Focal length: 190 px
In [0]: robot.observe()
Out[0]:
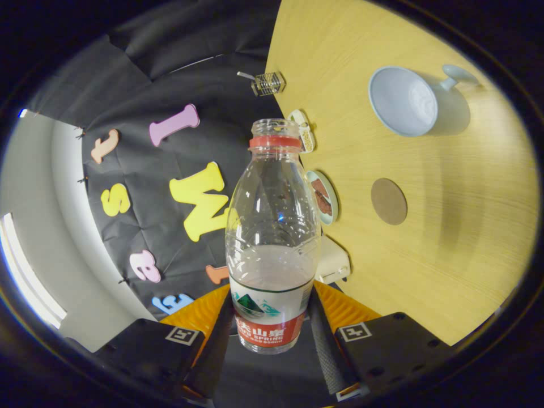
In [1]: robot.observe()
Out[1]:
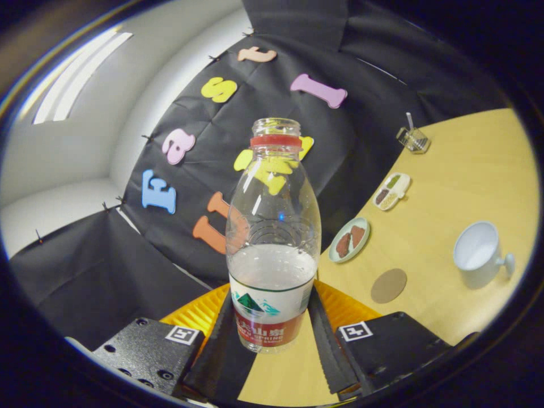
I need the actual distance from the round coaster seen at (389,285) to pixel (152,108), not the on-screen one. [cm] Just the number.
219.6
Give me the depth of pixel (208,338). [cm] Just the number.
6.3
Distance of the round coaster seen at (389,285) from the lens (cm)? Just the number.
32.5
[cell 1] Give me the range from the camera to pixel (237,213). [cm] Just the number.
9.6
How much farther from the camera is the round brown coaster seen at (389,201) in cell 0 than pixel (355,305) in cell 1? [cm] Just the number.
24.0
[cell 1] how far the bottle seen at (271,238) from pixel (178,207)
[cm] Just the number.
107.7
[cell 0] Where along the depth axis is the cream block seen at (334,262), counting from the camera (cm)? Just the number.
53.0
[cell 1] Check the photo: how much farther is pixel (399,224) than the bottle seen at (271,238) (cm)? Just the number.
36.3
